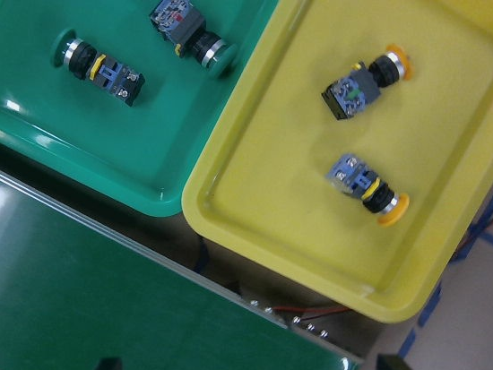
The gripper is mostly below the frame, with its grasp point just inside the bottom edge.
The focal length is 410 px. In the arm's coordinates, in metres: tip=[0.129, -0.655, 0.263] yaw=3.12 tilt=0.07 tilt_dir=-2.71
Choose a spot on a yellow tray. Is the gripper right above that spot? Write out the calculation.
Yellow tray: pixel (259, 197)
Where the gripper would land: (212, 256)
Error right in the picture ~ 0.047 m
Error up in the picture ~ 0.060 m
Picture right, in the arm's axes = (cos(yaw), sin(yaw)) = (cos(3.12), sin(3.12)) = (-1.000, 0.022)
Picture up, in the arm's axes = (-sin(yaw), cos(yaw)) = (-0.022, -1.000)
Move = error right * picture right + error up * picture up = 0.047 * (-1.000, 0.022) + 0.060 * (-0.022, -1.000) = (-0.048, -0.059) m
Target = tip + move = (0.129, -0.655) + (-0.048, -0.059) = (0.081, -0.714) m
Length of the move = sqrt((-0.048)**2 + (-0.059)**2) = 0.076 m
Lined up (within 0.02 m)? 0.076 >= 0.02, so no
